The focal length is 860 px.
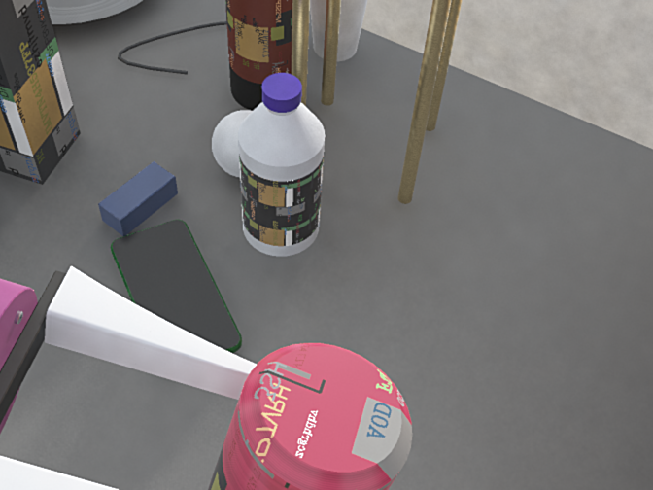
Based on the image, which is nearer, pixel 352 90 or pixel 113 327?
pixel 113 327

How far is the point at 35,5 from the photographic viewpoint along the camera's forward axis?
699 millimetres

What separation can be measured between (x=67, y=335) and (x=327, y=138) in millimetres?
534

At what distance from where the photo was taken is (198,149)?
32.82 inches

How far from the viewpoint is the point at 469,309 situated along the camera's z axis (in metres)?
0.74

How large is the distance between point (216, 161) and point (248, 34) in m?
0.12

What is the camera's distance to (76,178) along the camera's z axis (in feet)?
2.64

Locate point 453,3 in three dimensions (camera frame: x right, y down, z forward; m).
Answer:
(0.109, -0.208, 0.738)

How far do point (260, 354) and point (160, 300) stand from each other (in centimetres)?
9.7

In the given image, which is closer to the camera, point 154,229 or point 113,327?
point 113,327

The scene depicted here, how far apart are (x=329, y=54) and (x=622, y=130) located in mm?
631

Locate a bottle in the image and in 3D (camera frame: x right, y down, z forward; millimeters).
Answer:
[281, 169], at (-35, -59, 669)

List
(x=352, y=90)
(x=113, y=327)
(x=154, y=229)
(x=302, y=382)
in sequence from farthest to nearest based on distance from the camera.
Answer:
(x=352, y=90) > (x=154, y=229) > (x=113, y=327) > (x=302, y=382)

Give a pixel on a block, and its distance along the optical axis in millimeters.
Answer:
[138, 198], 760 millimeters

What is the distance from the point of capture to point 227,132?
2.527 feet

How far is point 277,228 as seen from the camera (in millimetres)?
730

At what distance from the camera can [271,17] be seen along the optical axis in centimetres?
77.1

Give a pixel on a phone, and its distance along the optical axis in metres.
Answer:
(175, 282), 0.730 metres

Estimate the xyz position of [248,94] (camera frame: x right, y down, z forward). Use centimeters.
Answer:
(-7.8, -15.0, 85.2)

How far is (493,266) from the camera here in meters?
0.77
